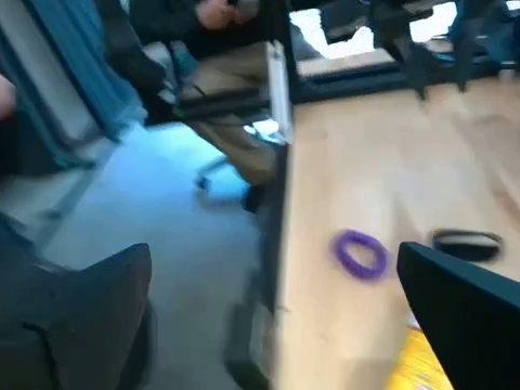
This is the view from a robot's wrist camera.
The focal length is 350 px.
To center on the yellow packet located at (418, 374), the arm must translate right.
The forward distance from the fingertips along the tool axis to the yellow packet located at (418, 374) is 0.081 metres.
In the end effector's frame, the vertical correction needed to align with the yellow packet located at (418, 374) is 0.139 metres down.
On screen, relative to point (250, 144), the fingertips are lower.
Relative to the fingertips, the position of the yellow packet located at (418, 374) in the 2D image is lower.
